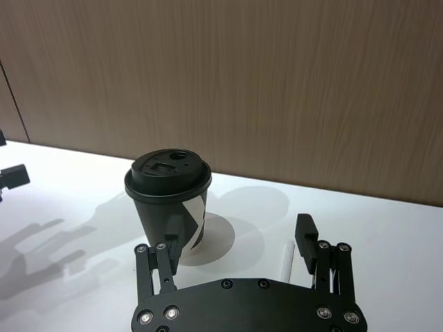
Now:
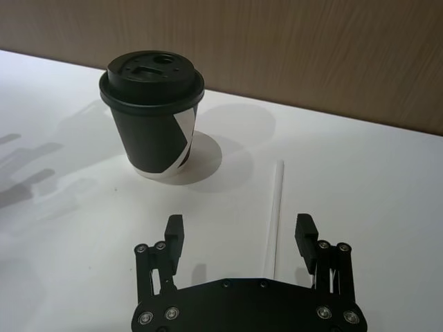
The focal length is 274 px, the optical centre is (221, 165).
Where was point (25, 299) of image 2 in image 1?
out of view
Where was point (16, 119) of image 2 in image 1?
[63, 206]
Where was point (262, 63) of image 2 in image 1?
[273, 150]
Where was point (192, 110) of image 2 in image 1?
[199, 197]
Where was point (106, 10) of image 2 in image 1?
[142, 116]
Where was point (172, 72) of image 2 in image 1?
[183, 166]
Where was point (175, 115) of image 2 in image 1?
[184, 203]
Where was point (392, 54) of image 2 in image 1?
[391, 136]
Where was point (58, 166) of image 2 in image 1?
[89, 247]
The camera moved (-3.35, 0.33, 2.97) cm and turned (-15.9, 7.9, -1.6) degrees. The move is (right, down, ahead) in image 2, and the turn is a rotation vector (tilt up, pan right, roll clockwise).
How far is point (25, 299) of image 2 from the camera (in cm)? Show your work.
Same point in image 1: out of view, so can't triangulate
Depth by eye ≈ 19.0 cm
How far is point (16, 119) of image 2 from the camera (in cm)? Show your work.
Same point in image 1: (63, 206)
Lens distortion: small
With the camera's turn undone = (63, 206) rotated by (15.9, -7.9, 1.6) degrees = (8, 124)
Shift in x = 8 - 16 = -8 px, too small to triangulate
Depth by eye ≈ 33.5 cm
